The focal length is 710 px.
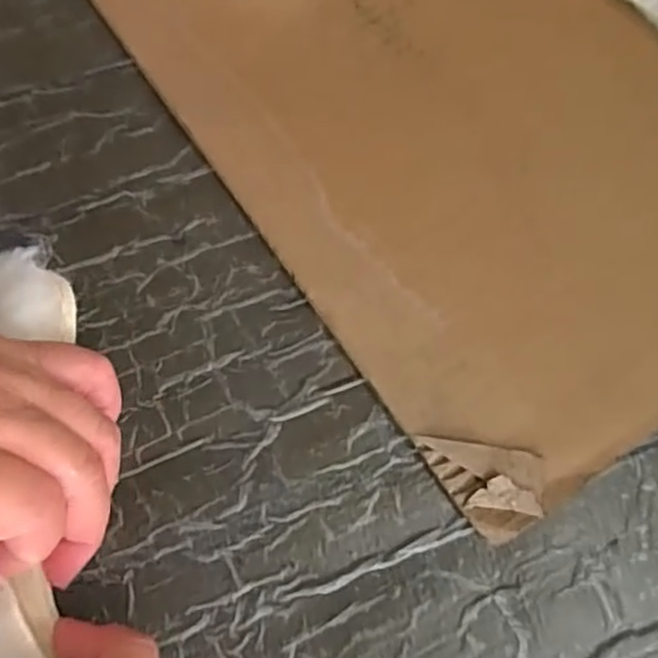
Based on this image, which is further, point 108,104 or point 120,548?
point 108,104

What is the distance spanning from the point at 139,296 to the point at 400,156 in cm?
14.6

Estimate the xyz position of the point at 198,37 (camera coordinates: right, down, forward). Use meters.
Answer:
(-0.070, -0.156, 0.372)

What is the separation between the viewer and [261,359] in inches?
12.86

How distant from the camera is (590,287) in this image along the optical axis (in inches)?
13.51

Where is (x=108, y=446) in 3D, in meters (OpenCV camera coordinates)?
(-0.077, 0.040, 0.249)

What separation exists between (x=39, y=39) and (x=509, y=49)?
250 millimetres

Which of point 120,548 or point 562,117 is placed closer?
point 120,548

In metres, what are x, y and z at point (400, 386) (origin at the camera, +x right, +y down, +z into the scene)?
(0.032, 0.025, 0.324)

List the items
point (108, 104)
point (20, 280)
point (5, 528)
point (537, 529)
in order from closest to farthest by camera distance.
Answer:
1. point (5, 528)
2. point (20, 280)
3. point (537, 529)
4. point (108, 104)

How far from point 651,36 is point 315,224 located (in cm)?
21.6

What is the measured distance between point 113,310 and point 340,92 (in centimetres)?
15.9

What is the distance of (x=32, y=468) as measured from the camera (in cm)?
21.8

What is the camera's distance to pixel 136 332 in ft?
1.068

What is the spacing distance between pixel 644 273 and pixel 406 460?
0.492 feet

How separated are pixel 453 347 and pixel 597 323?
71 mm

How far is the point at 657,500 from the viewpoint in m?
0.318

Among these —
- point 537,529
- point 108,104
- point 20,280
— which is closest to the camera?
point 20,280

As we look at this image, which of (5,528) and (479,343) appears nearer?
(5,528)

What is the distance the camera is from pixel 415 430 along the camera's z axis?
0.317m

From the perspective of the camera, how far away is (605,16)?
0.385 meters

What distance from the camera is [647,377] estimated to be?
0.330 metres

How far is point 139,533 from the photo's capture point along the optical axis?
0.298 meters
